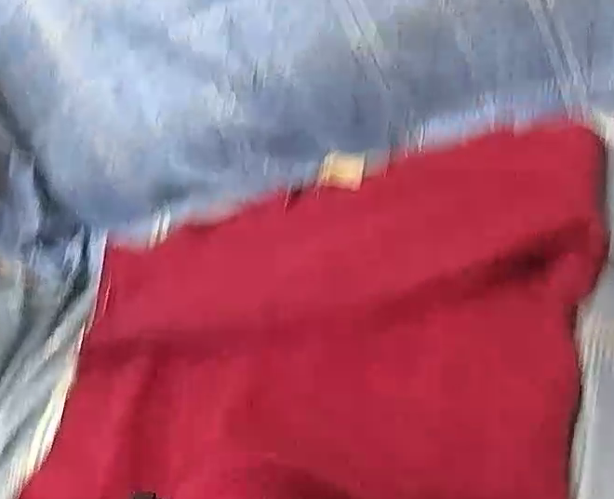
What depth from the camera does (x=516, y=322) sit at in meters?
0.249

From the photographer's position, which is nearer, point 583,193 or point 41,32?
point 583,193

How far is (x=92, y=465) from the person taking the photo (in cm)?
31.4

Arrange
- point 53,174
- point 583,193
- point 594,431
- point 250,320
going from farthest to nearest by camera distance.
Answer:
point 53,174 > point 250,320 > point 583,193 > point 594,431

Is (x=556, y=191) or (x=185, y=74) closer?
(x=556, y=191)

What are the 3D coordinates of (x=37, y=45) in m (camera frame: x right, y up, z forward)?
(-0.286, 0.244, 0.571)

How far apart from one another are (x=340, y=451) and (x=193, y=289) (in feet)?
0.629

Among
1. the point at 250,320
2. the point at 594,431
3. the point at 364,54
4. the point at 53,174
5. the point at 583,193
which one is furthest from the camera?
the point at 53,174

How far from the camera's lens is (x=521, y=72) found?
0.442 meters

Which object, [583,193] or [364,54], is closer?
[583,193]

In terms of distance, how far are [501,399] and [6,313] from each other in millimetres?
524

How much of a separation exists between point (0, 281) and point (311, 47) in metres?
0.423

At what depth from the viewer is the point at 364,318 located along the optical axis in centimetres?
30.3

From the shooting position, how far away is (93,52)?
55.5 cm

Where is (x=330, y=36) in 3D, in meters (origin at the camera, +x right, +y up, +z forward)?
(0.028, 0.187, 0.484)

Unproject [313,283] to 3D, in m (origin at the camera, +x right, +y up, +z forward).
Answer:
(0.004, -0.020, 0.338)

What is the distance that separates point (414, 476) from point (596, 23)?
0.385 meters

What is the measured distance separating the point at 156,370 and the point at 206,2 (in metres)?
0.346

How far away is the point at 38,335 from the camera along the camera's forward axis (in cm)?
54.5

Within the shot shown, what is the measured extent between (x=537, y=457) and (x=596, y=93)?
0.346 meters

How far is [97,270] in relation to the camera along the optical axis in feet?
2.036

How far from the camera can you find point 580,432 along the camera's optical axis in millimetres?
201

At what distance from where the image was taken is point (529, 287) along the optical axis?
0.259 meters
